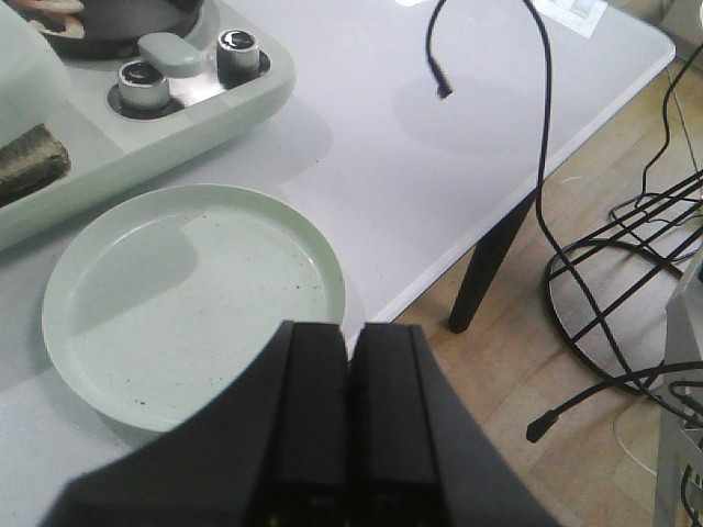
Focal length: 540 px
- From where the camera sits, does the point at (x=636, y=126) lie nearer than the point at (x=640, y=509)? Reply YES or NO.
- NO
- Estimate how far from the lens the point at (x=1, y=316) is.
- 13.2 in
- Tell me the distance from the viewpoint to the point at (x=215, y=89).
- 16.4 in
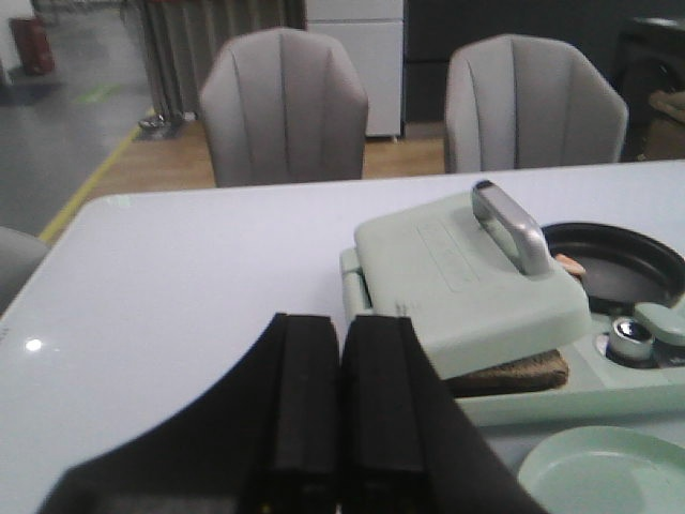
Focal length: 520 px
- From where the camera sits, does the point at (x=331, y=432) lie nearer than the point at (x=538, y=470)? Reply YES or NO.
- YES
- Estimate how far from the lens the point at (x=602, y=87) is.
- 53.7 in
- Tell me the distance from the viewpoint to the point at (x=632, y=250).
- 24.3 in
